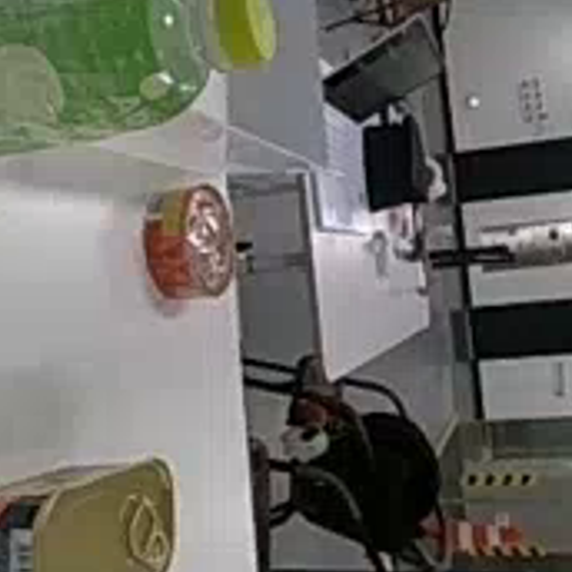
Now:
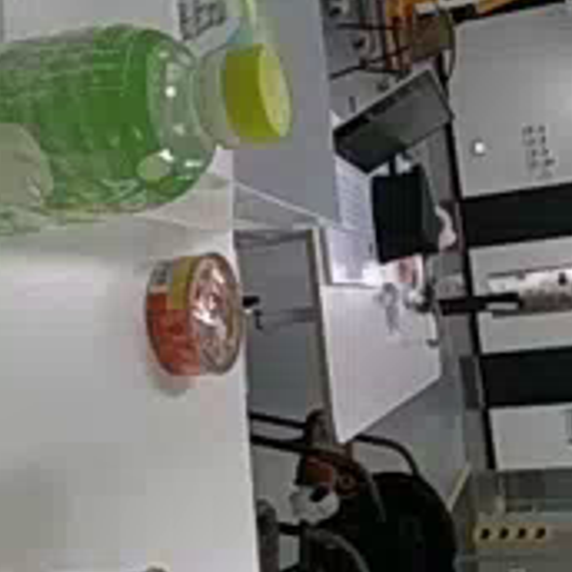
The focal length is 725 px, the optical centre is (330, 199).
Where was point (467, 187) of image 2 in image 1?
[460, 141]
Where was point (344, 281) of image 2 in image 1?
[334, 226]
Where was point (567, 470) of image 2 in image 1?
[553, 420]
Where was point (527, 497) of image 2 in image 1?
[513, 445]
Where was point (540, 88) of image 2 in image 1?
[536, 42]
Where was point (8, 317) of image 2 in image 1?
[19, 233]
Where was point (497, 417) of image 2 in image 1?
[485, 368]
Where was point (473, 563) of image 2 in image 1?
[460, 506]
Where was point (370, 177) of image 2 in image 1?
[362, 127]
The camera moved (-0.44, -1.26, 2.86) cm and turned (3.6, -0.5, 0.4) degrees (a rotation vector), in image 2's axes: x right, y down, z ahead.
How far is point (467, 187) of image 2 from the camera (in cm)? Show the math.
In image 1: (460, 141)
Lens distortion: small
Corrected for the turn = (460, 141) rotated by (-3.6, 0.5, -0.4) degrees = (466, 186)
Shift in x = 466 - 467 = -1 px, too small to triangulate
Depth ≈ 827.3 cm
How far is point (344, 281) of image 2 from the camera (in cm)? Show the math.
In image 1: (334, 226)
Lens distortion: small
Corrected for the turn = (334, 226) rotated by (-3.6, 0.5, -0.4) degrees = (341, 272)
Shift in y = 272 - 281 = -9 px, too small to triangulate
Depth ≈ 129.0 cm
